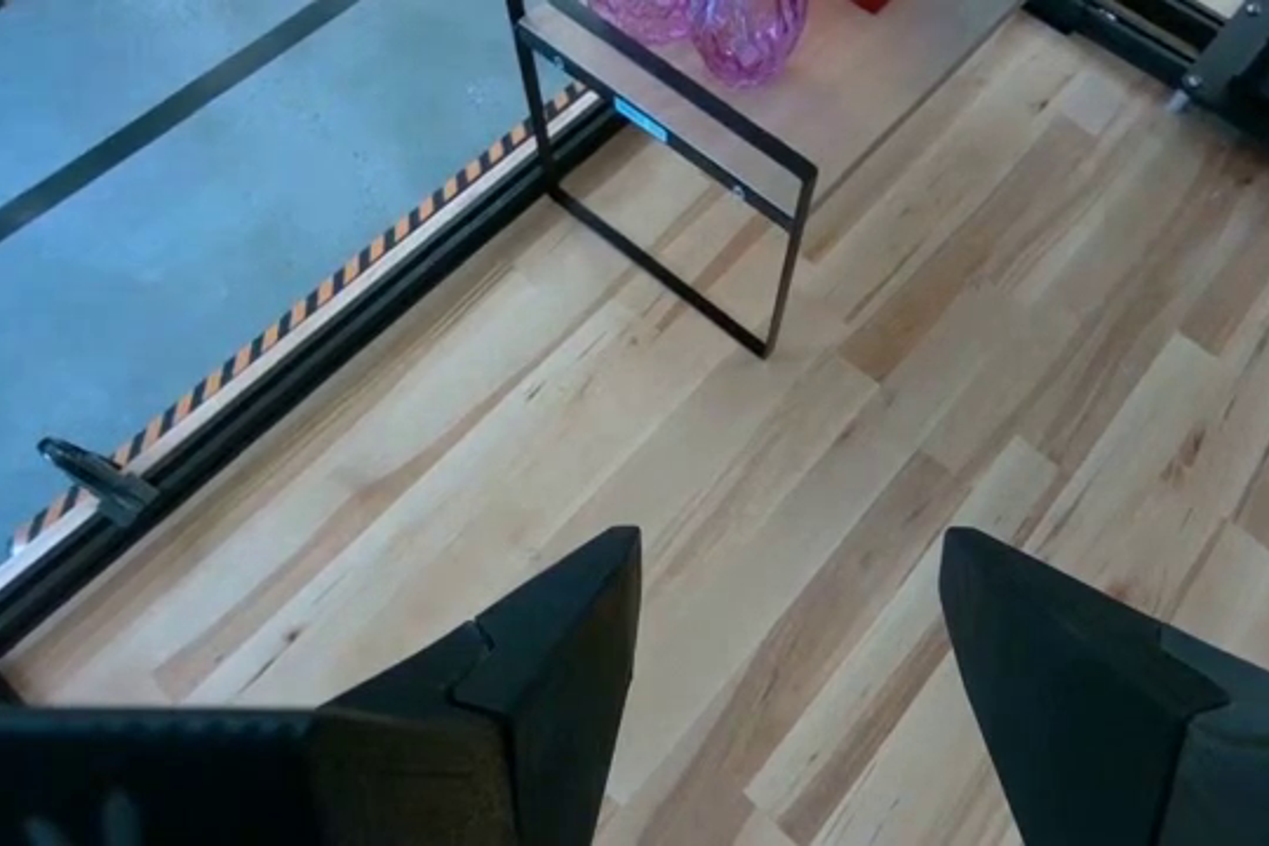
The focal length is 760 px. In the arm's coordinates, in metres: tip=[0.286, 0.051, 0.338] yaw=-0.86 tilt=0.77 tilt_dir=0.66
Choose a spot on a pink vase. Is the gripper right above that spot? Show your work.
Pink vase: at (762, 38)
Where the gripper would land: (724, 718)
Offset right in the picture ≈ 0.011 m
Offset up in the picture ≈ 0.309 m
Picture right, in the arm's axes = (cos(yaw), sin(yaw)) = (cos(-0.86), sin(-0.86)) = (0.652, -0.758)
Picture up, in the arm's axes = (-sin(yaw), cos(yaw)) = (0.758, 0.652)
Move = offset right × picture right + offset up × picture up = 0.011 × (0.652, -0.758) + 0.309 × (0.758, 0.652) = (0.241, 0.193) m
Goal = tip + move = (0.286, 0.051) + (0.241, 0.193) = (0.527, 0.244) m
Length of the move = √(0.241² + 0.193²) = 0.309 m
Lined up (within 0.02 m)? 0.309 ≥ 0.02, so no
